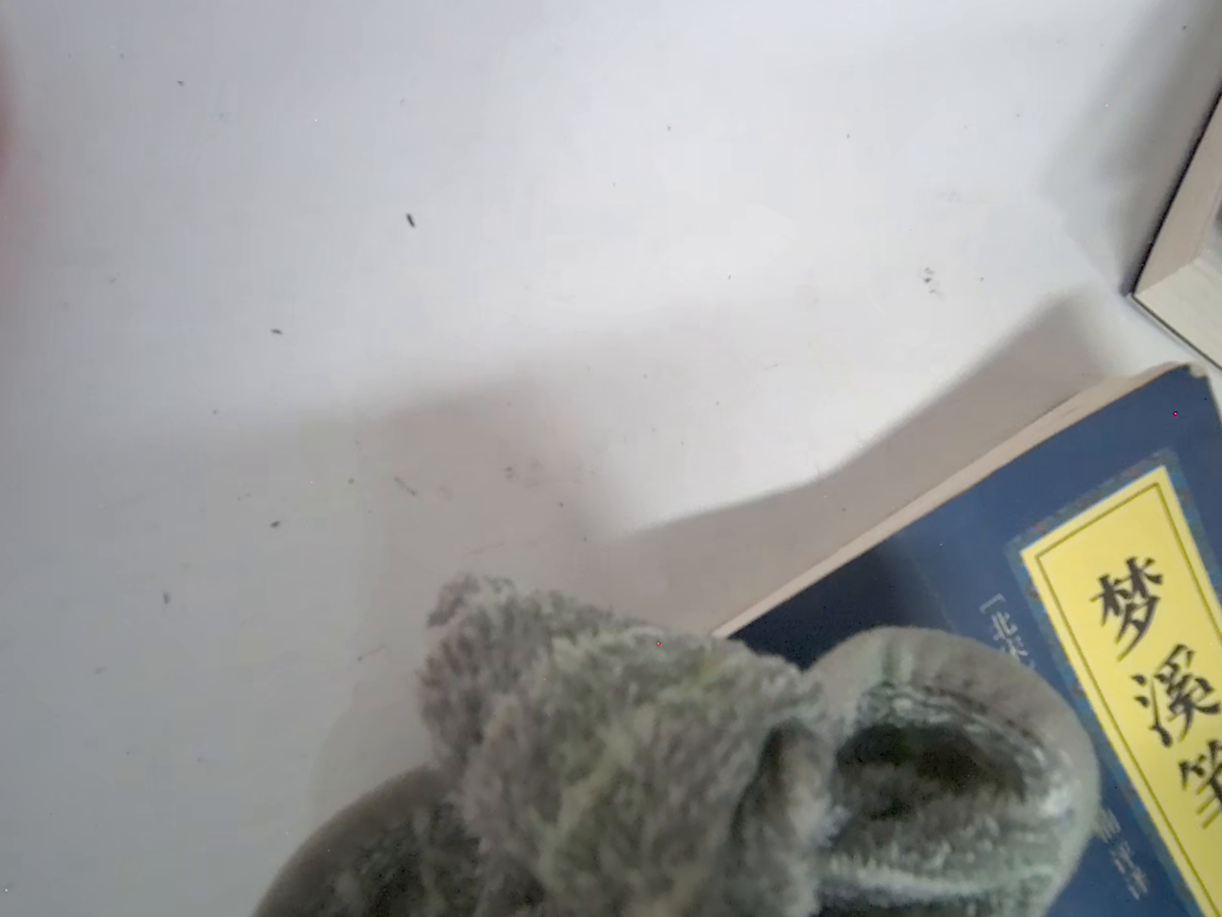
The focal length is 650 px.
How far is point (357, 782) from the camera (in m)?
0.11
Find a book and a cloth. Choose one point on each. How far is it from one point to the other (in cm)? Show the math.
Book: at (1145, 726), depth ≈ 11.8 cm
Cloth: at (696, 807), depth ≈ 6.7 cm
Gap across the image ≈ 8.5 cm
Depth gap = 11.8 - 6.7 = 5.1 cm
Straight-line distance = √(gap across the image² + depth gap²) = √(8.5² + 5.1²) = 9.9 cm
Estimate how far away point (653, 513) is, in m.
0.12
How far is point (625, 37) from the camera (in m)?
0.13
